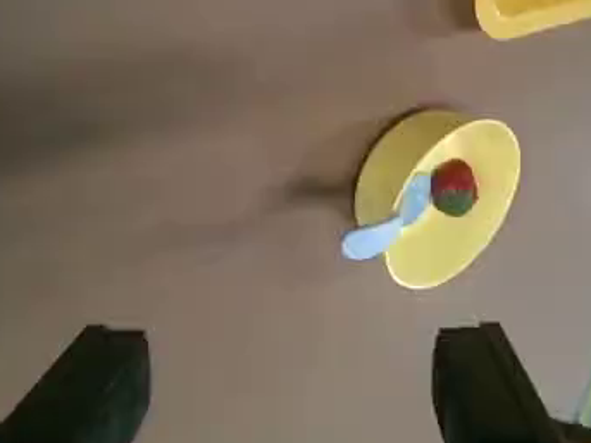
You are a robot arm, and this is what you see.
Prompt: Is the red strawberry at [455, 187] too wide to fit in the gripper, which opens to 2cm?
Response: yes

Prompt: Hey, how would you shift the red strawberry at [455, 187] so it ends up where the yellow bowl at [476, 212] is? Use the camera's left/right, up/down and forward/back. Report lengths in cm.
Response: right by 1.7cm, down by 1.9cm, forward by 1.5cm

